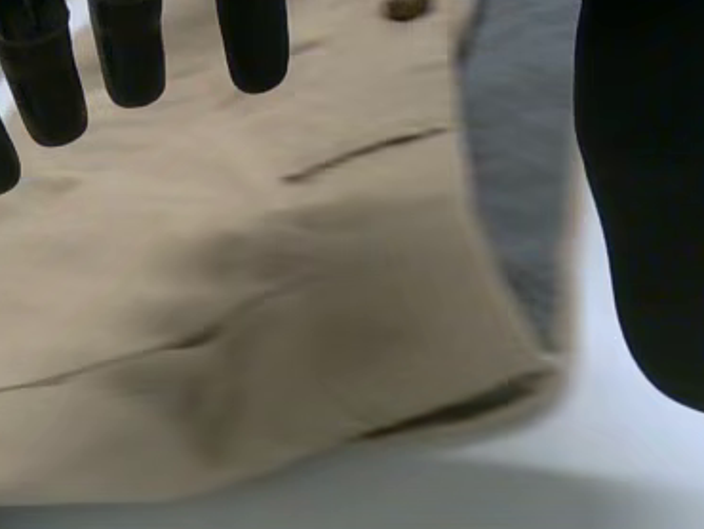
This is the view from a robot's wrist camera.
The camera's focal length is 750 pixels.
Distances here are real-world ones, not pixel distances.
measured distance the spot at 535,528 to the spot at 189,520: 9 cm
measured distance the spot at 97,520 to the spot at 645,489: 15 cm
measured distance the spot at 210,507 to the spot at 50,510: 6 cm
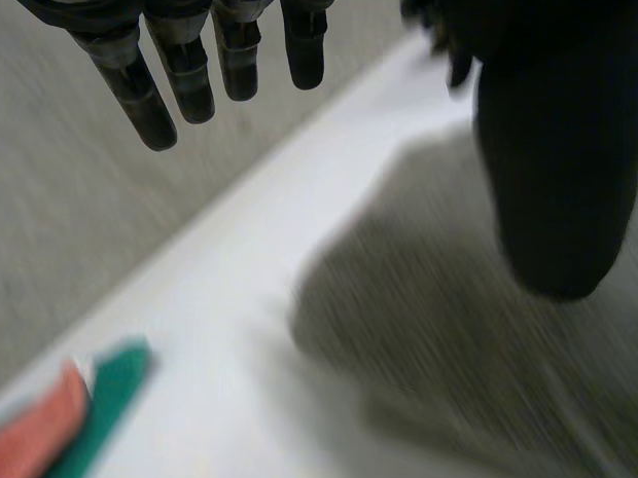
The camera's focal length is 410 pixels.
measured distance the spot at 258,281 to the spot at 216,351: 7 cm
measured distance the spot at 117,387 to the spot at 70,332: 33 cm
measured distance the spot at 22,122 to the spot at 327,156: 41 cm
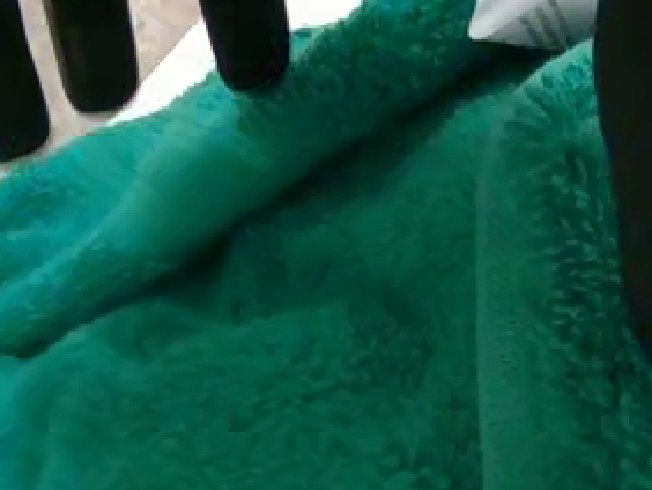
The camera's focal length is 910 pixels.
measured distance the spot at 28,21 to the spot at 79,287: 35 cm
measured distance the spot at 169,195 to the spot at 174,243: 1 cm
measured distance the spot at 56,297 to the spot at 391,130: 9 cm
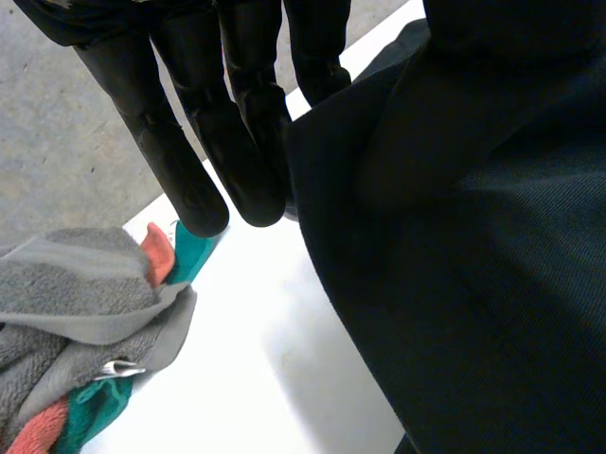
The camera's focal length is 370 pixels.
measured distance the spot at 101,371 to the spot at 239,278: 12 cm
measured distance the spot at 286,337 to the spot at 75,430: 16 cm
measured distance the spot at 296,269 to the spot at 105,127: 48 cm
